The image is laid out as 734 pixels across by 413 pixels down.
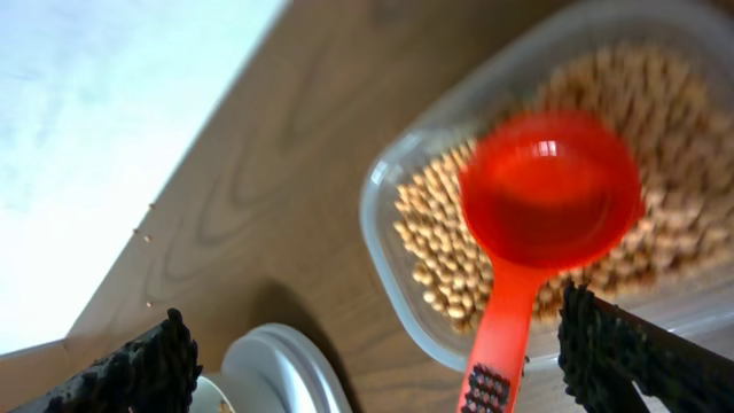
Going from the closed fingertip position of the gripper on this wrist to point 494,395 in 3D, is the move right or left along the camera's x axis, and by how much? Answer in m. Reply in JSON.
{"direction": "right", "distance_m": 0.053}

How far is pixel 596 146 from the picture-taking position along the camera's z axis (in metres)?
0.14

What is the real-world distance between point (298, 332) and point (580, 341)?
0.28 m

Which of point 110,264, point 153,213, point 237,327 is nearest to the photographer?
point 237,327

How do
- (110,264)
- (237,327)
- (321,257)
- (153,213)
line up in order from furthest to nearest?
(110,264) > (153,213) > (237,327) > (321,257)

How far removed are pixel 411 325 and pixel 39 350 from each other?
102.0 cm

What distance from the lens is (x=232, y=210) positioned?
40.2cm

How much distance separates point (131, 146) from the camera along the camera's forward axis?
40.6cm

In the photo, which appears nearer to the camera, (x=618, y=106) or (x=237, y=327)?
(x=618, y=106)

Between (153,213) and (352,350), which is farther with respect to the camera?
(153,213)

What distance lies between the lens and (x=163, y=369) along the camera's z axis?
8.6cm

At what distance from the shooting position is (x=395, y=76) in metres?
0.27

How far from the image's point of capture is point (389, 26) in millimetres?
271

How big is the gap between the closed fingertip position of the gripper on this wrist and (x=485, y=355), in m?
0.08

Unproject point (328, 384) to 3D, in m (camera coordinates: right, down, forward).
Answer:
(-0.028, 0.143, 0.294)

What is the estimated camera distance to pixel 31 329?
722mm

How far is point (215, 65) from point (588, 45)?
0.33 m

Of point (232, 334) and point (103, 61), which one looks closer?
point (103, 61)

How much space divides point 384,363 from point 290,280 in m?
0.12

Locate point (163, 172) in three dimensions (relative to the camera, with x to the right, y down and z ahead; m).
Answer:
(-0.255, -0.040, 0.473)

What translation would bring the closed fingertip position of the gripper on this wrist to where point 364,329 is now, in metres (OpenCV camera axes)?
(0.001, 0.065, 0.200)

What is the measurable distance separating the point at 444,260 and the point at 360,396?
0.17 meters

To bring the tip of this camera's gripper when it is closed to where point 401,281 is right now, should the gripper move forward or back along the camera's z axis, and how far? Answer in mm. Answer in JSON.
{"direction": "forward", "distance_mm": 95}

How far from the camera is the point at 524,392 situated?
8.68 inches

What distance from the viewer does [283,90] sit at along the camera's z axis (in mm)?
343

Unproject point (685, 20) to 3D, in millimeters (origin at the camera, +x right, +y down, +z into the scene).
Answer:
(104, -60, 120)

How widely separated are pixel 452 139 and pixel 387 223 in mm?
55
